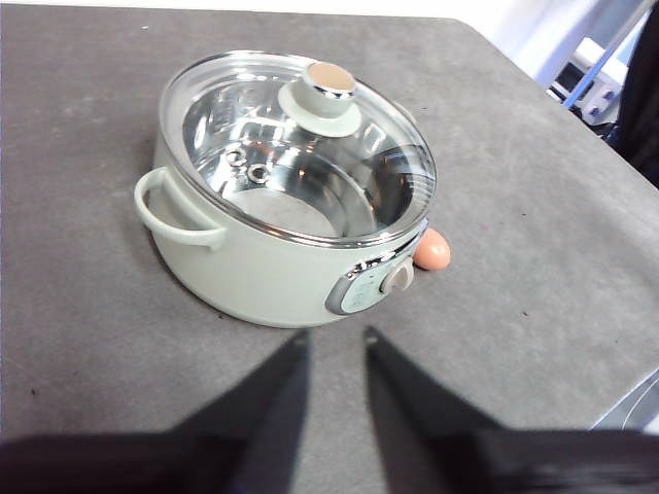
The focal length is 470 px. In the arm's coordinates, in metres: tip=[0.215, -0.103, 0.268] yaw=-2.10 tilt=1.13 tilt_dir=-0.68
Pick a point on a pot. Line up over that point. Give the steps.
Pot: at (289, 184)
Spot straight below the gripper: (297, 413)
Gap right in the picture: about 0.014 m
Gap up in the picture: about 0.339 m
Picture right, in the arm's axes = (cos(yaw), sin(yaw)) = (cos(-2.10), sin(-2.10)) = (-0.505, -0.863)
Picture up, in the arm's axes = (-sin(yaw), cos(yaw)) = (0.863, -0.505)
Move = gap right * picture right + gap up * picture up = 0.014 * (-0.505, -0.863) + 0.339 * (0.863, -0.505) = (0.285, -0.183) m
Target = tip + move = (0.215, -0.103) + (0.285, -0.183) = (0.500, -0.286) m
Length of the move = sqrt(0.285^2 + (-0.183)^2) = 0.339 m
Lined up before moving (within 0.02 m)? 0.339 >= 0.02, so no
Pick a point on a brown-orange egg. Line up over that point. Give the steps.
Brown-orange egg: at (434, 251)
Spot straight below the gripper: (297, 413)
Gap right in the picture: about 0.182 m
Gap up in the picture: about 0.281 m
Picture right, in the arm's axes = (cos(yaw), sin(yaw)) = (cos(-2.10), sin(-2.10)) = (-0.505, -0.863)
Picture up, in the arm's axes = (-sin(yaw), cos(yaw)) = (0.863, -0.505)
Move = gap right * picture right + gap up * picture up = 0.182 * (-0.505, -0.863) + 0.281 * (0.863, -0.505) = (0.151, -0.299) m
Target = tip + move = (0.215, -0.103) + (0.151, -0.299) = (0.366, -0.402) m
Length of the move = sqrt(0.151^2 + (-0.299)^2) = 0.335 m
Lined up before moving (within 0.02 m)? 0.335 >= 0.02, so no
